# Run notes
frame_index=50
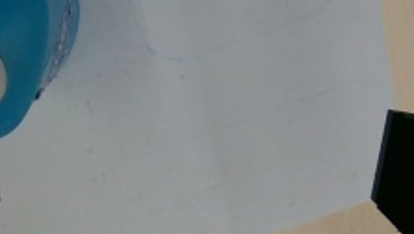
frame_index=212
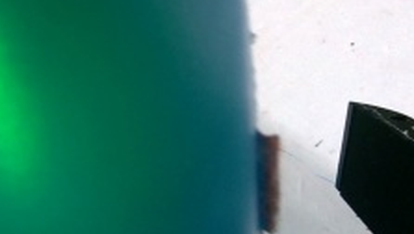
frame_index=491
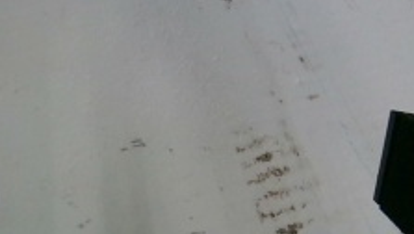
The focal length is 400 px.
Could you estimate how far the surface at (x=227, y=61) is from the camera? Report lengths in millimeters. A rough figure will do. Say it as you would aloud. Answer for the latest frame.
Two hundred ninety-seven millimetres
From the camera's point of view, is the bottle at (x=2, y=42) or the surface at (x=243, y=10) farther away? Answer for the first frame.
The surface at (x=243, y=10)
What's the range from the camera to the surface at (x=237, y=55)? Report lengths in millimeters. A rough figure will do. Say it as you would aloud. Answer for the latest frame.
Three hundred one millimetres
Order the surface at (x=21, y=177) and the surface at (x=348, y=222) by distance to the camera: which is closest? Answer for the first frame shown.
The surface at (x=21, y=177)
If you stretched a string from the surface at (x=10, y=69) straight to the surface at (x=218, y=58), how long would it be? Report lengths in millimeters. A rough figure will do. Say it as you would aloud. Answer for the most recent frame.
One hundred forty-nine millimetres
